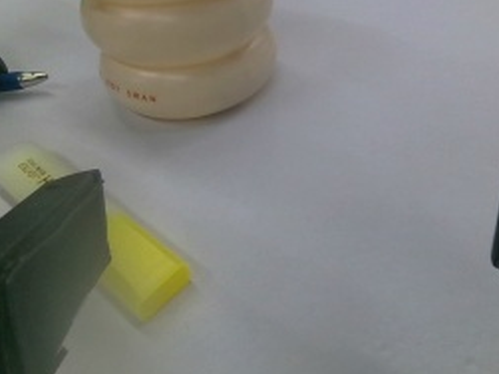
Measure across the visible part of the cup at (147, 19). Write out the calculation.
Real span ≈ 9.0 cm
Opposite edges: (82, 19), (267, 19)
Span in the image = 267 − 82 = 185 px
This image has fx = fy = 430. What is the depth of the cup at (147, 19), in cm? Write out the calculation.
Depth = focal length × real span / span in the image = 430 × 9.0 / 185 = 20.9 cm
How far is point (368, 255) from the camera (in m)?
0.163
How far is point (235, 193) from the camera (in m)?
0.193
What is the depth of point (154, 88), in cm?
21.6
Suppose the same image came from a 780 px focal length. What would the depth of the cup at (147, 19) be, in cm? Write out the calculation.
Depth = focal length × real span / span in the image = 780 × 9.0 / 185 = 37.9 cm
